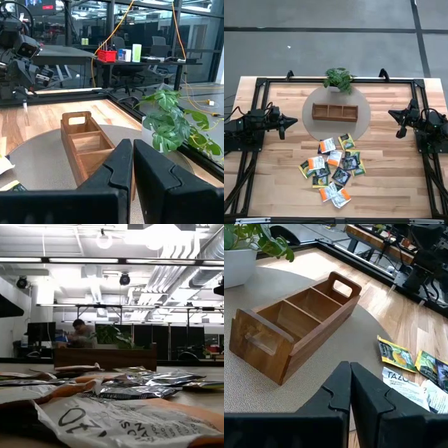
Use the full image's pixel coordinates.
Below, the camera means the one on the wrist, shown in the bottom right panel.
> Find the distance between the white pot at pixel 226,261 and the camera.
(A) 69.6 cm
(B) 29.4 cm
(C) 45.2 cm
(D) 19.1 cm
B
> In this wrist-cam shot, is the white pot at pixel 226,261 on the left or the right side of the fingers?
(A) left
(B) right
A
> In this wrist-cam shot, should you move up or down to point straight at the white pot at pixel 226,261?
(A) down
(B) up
B
